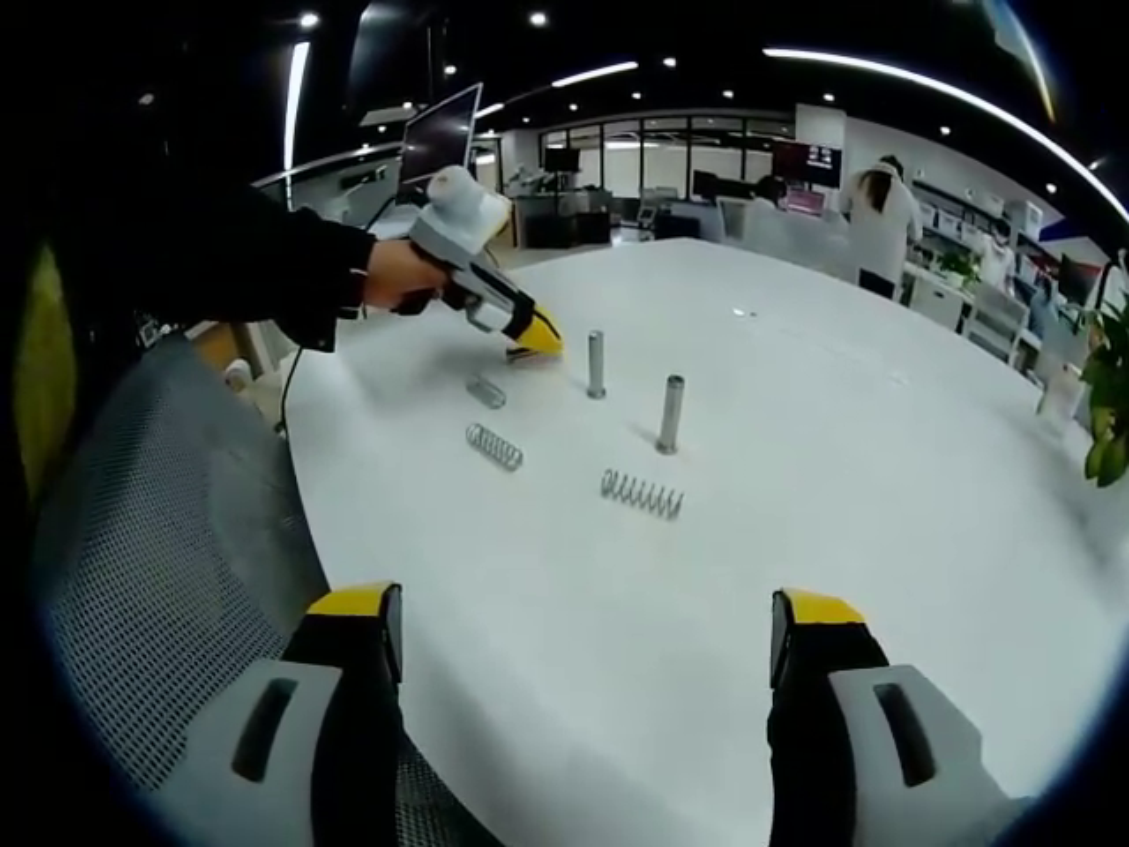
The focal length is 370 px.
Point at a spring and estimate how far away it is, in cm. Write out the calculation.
Pixel: (644, 494)
Endpoints: (602, 482), (679, 507)
Span in pixels = sqrt((679 - 602)^2 + (507 - 482)^2) = 81 px
Physical span: about 5.3 cm
Distance from the camera = focal length * physical span / span in pixels = 370 * 5.3 / 81 = 24.2 cm
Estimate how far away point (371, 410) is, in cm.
32.8
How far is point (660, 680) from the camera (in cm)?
14.2
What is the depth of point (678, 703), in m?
0.132
